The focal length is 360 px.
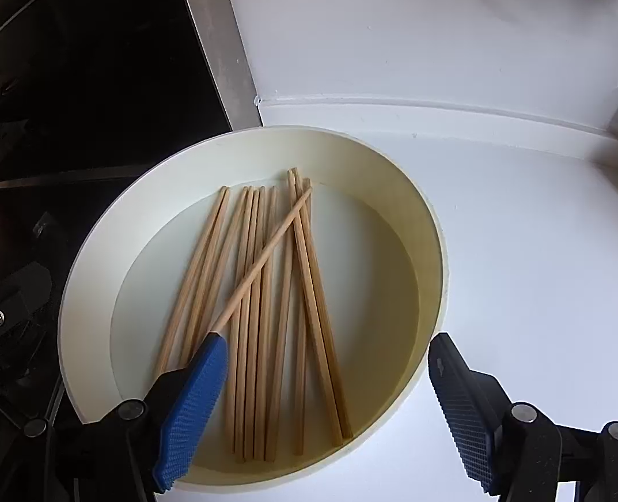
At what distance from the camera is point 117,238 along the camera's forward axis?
292 mm

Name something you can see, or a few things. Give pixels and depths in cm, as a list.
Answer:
- wooden chopsticks (263, 320): 25.1 cm
- shallow cream bowl (427, 234): 22.3 cm
- white table (557, 326): 23.1 cm

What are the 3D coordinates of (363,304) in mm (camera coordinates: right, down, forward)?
(39, 38, 250)

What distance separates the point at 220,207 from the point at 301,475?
25.0 centimetres

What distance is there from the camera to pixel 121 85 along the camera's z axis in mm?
331

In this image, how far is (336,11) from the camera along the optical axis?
0.994 feet

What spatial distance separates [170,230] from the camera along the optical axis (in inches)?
12.90

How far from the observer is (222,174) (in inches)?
13.11

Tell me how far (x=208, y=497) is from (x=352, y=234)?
235mm

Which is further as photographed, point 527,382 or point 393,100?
point 393,100

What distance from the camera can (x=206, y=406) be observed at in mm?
93

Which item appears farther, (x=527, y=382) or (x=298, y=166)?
(x=298, y=166)

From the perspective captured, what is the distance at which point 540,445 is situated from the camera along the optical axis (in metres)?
0.054

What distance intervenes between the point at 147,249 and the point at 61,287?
103 mm

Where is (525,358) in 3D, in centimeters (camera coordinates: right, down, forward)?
(16.4, 8.1, 22.4)

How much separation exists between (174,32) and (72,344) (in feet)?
0.933

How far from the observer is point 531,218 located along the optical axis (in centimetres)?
29.6
